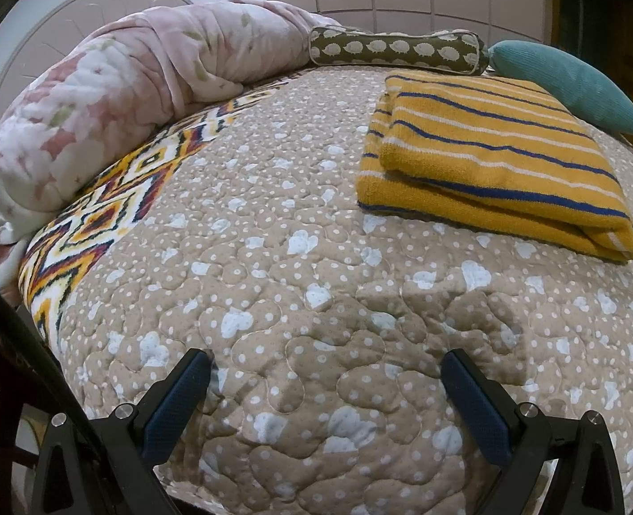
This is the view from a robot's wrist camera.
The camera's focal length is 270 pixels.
Estimate how far from the lens the folded yellow garment at x=494, y=160 is. (Unit: cm) Reply in plain English.
=> I'd estimate 12.6 centimeters.
Is the gap between the camera and the beige quilted bedspread at x=285, y=249 smaller than 7 centimeters? (yes/no)
=> No.
Camera-to-spot at x=199, y=69 range? (Unit: cm) Reply in plain English.
=> 34.8 centimeters, roughly.
From the camera, how far is the spot at x=307, y=472? (Unit: cm) Reply in plain English.
=> Estimated at 7.6 centimeters.
At what distance from the camera does the olive bolster at x=396, y=49 appear? (Unit: cm) Reply in plain English.
=> 45.0 centimeters from the camera.
